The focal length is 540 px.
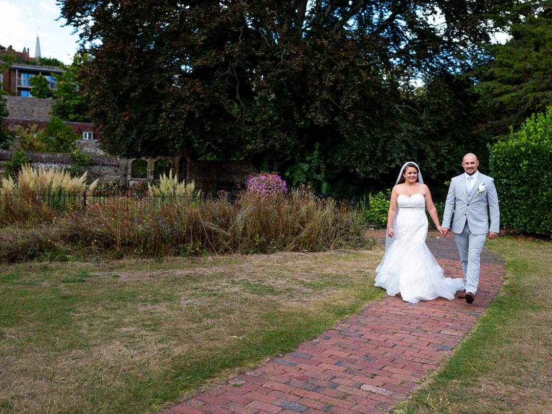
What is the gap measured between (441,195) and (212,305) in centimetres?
1590

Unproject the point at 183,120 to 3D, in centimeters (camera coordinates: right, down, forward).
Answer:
(-304, -285, 1770)

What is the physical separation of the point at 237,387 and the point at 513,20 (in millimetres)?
19791

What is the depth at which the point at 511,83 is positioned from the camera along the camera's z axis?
19.2 metres

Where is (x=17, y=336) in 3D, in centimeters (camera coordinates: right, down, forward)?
(-241, 120, 501)

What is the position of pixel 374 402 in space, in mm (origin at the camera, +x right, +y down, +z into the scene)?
(705, 1398, 3875)

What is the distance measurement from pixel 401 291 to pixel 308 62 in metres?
11.8

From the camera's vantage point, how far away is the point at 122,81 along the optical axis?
1855 cm

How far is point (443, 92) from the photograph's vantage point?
61.8 ft

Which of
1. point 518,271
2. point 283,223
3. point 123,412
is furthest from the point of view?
point 283,223

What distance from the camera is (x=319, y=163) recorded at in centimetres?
2022

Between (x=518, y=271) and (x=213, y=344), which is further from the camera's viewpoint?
(x=518, y=271)

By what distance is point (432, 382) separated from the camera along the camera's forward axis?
13.9 feet

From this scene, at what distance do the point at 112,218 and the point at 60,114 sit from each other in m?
51.4

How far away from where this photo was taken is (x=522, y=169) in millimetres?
13972

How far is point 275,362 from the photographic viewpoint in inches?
184

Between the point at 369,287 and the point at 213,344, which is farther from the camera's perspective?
the point at 369,287

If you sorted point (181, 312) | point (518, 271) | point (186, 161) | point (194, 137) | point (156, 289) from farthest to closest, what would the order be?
point (186, 161)
point (194, 137)
point (518, 271)
point (156, 289)
point (181, 312)

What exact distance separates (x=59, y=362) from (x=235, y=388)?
1.50m

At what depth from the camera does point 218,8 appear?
1730cm

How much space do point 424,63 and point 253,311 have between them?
1642cm

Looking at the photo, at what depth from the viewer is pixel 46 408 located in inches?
140
